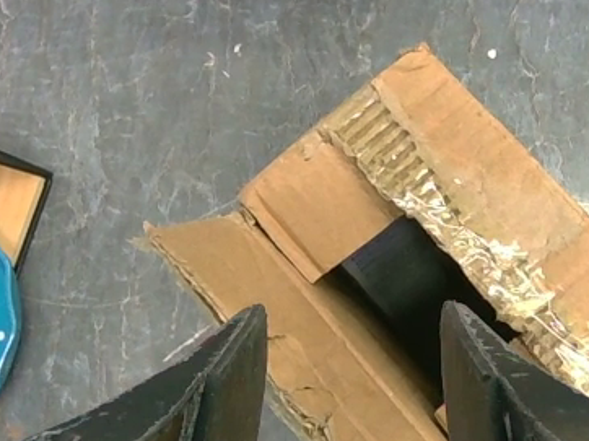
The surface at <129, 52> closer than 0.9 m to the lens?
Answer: yes
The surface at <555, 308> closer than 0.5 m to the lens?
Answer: yes
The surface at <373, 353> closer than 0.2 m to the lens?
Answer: no
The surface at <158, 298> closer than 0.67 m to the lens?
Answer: yes
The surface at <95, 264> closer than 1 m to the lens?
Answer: yes
